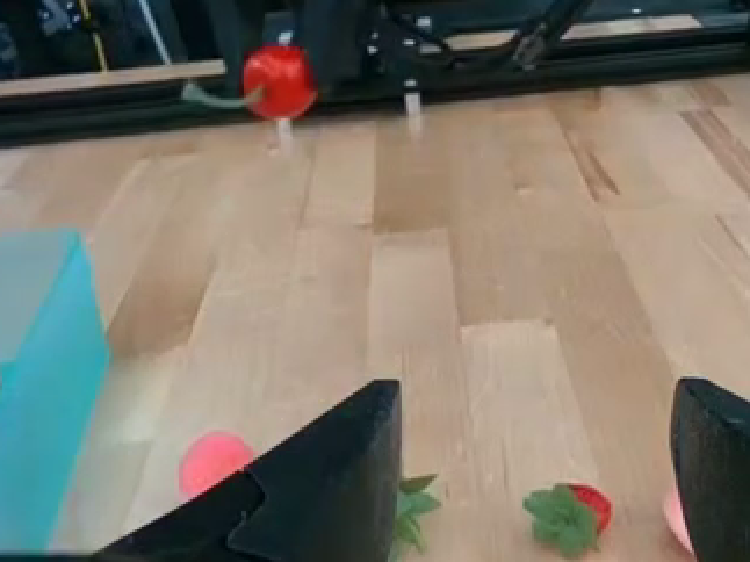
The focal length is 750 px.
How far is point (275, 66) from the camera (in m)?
0.250
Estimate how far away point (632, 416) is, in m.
0.324
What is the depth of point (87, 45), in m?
2.262
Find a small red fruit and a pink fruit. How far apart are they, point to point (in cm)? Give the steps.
Small red fruit: pixel (277, 73), depth ~ 25.0 cm
Pink fruit: pixel (212, 456), depth ~ 28.8 cm
Difference across the image ~ 14.1 cm
Depth difference = 28.8 - 25.0 = 3.8 cm
Distance = sqrt(difference across the image**2 + depth difference**2) = sqrt(14.1**2 + 3.8**2) = 14.6 cm
